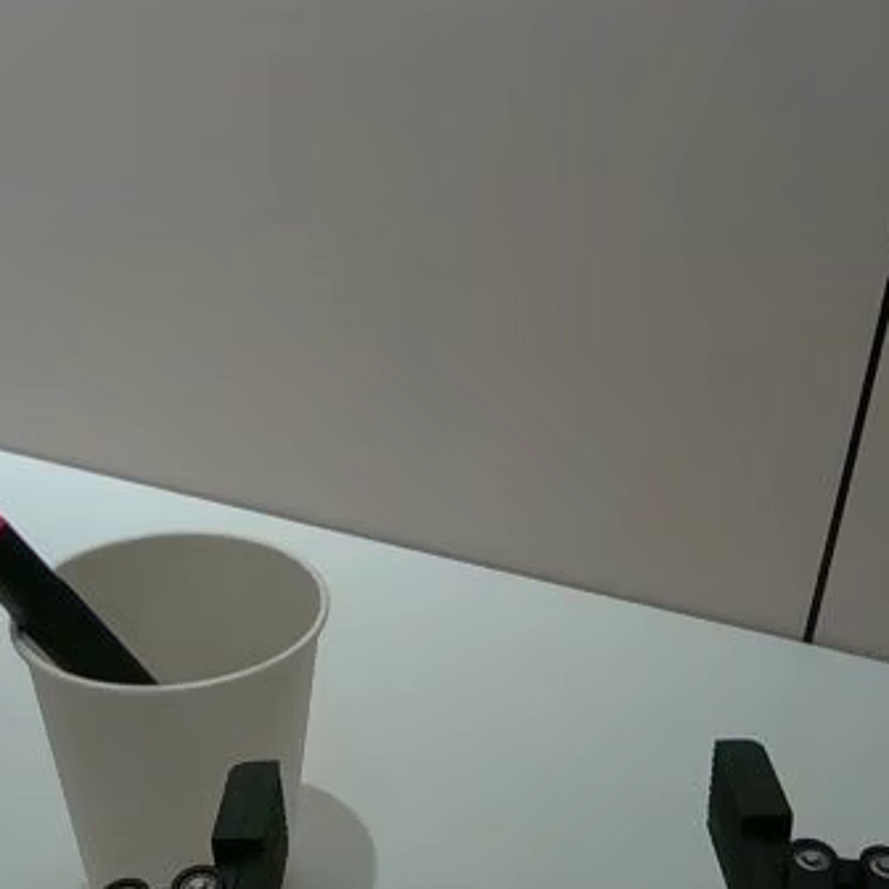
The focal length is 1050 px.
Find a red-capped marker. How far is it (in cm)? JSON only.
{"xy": [46, 591], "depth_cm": 28.6}
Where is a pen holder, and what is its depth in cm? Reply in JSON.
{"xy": [181, 718], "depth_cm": 27.5}
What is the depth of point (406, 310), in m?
0.52
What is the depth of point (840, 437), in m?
0.47
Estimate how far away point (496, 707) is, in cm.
45.7
